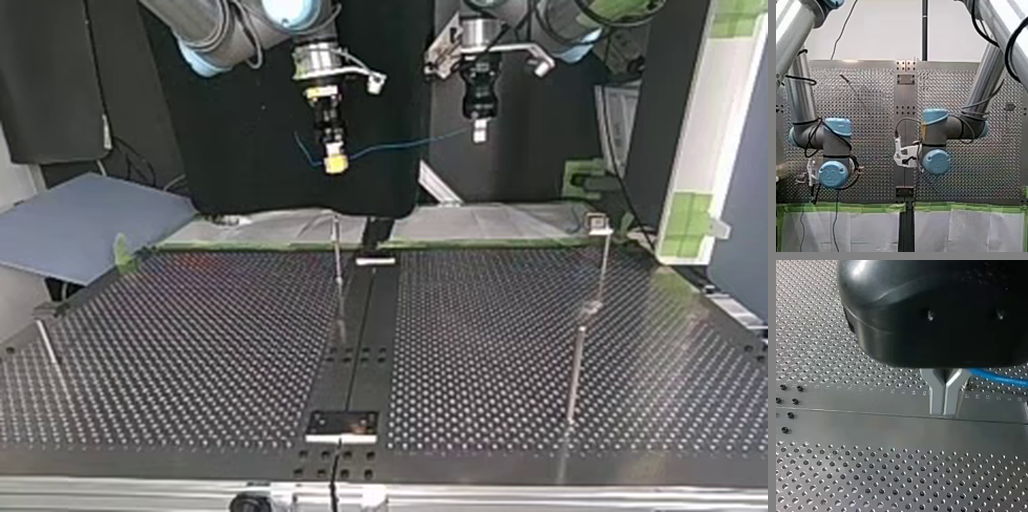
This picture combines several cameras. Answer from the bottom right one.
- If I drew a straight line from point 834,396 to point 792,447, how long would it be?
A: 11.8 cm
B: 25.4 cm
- A
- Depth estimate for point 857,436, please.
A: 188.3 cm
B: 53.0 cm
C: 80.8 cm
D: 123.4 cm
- B
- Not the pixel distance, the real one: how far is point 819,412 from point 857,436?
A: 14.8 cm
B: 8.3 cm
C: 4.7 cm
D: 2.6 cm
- B
